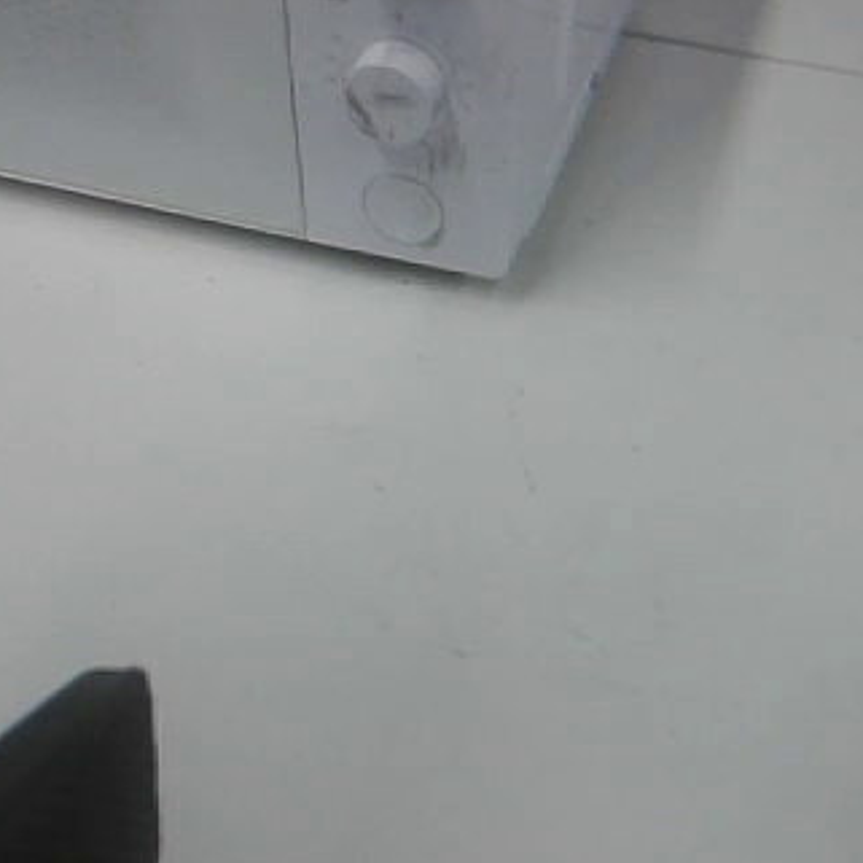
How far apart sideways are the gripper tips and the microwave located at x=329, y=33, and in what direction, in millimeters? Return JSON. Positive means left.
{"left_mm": 66}
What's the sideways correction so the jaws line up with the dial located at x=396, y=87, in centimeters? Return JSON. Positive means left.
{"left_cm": 3.9}
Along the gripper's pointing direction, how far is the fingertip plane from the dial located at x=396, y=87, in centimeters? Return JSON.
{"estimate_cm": 41.4}
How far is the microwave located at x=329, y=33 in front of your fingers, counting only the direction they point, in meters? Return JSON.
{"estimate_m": 0.433}
